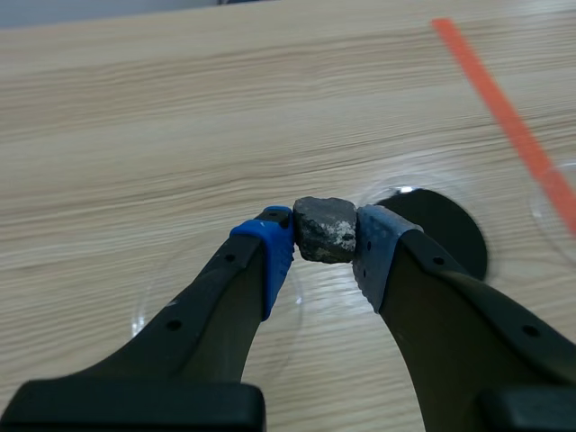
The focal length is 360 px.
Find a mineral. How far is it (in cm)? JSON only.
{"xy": [326, 229], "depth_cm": 12.8}
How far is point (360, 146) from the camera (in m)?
0.26
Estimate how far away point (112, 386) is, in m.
0.05
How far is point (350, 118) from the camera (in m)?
0.27
